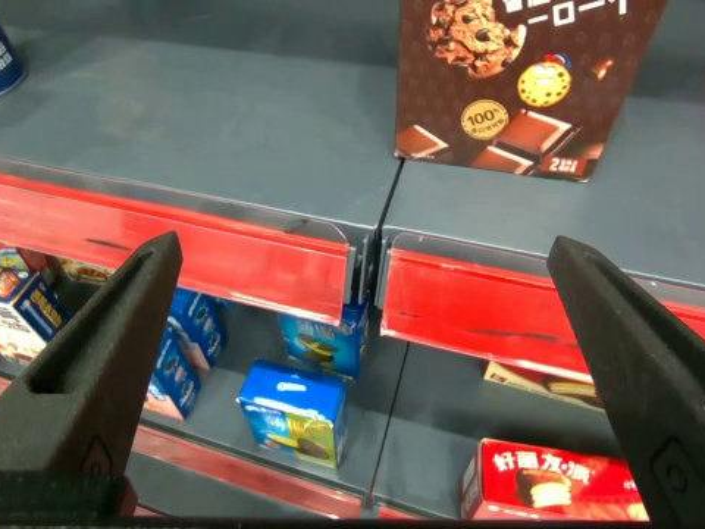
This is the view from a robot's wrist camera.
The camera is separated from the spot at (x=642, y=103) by 26.7cm.
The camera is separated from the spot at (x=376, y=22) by 33.6cm.
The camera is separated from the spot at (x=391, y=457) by 52.1cm.
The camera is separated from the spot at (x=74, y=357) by 7.9cm.
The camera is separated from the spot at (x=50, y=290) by 55.0cm.
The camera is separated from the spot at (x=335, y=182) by 23.6cm.
